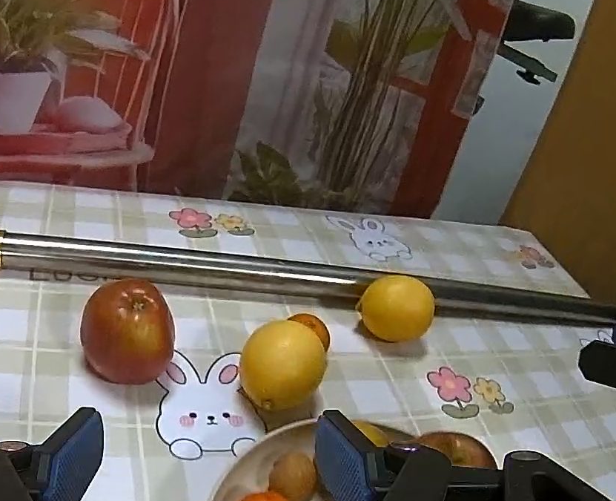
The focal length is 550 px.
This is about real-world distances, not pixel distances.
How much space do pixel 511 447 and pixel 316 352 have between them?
0.617 feet

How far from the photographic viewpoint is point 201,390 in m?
0.351

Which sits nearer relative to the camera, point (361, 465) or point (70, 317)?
point (361, 465)

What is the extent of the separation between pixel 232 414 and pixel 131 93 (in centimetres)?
47.2

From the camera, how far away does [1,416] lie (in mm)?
277

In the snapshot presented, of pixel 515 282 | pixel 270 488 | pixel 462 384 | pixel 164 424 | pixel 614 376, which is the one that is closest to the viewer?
pixel 614 376

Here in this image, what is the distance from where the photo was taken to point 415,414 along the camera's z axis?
39.8cm

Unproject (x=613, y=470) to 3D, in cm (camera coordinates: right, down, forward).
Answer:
(28.0, 18.3, 41.0)

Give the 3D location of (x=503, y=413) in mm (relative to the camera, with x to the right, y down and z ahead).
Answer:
(168, 131, 430)

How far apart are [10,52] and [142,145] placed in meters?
0.218

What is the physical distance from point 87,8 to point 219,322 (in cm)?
41.8

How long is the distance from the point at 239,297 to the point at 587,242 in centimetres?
56.8

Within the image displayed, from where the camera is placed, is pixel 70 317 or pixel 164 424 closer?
pixel 164 424

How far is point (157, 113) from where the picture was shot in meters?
0.690

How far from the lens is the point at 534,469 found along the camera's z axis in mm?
91

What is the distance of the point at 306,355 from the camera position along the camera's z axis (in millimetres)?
343

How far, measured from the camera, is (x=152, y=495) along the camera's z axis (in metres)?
0.274

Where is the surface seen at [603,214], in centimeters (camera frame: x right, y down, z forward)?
(43.5, -5.7, 72.9)

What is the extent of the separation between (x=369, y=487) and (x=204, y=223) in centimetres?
45.0

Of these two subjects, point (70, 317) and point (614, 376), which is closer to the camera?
point (614, 376)

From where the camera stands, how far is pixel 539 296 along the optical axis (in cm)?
56.6

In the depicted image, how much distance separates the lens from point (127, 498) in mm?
266

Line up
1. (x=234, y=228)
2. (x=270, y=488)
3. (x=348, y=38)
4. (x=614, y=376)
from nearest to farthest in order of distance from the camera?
(x=614, y=376), (x=270, y=488), (x=234, y=228), (x=348, y=38)
